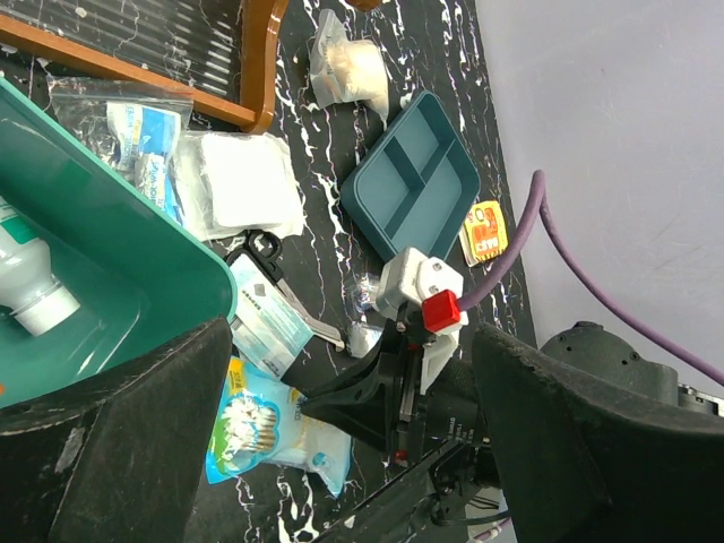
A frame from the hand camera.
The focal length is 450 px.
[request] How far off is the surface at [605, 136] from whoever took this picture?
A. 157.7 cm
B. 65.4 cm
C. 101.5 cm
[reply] B
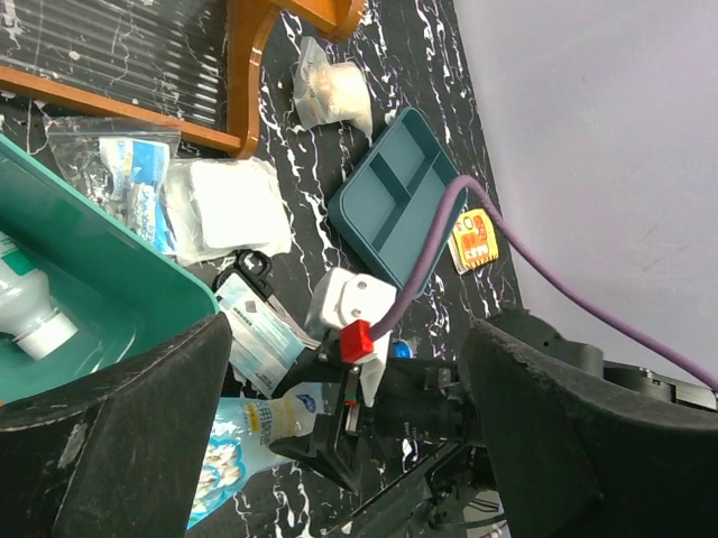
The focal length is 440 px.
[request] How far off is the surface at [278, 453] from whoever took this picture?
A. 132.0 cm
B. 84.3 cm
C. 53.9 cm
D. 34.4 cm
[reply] D
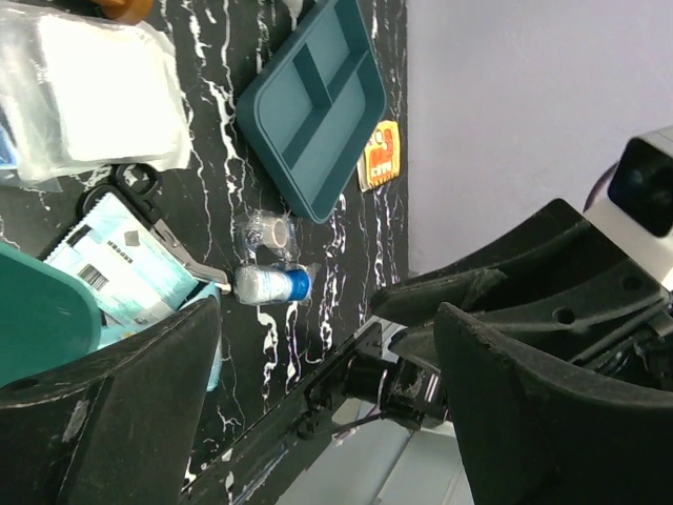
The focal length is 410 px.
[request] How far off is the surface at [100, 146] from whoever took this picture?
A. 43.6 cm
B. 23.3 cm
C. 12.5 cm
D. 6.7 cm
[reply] B
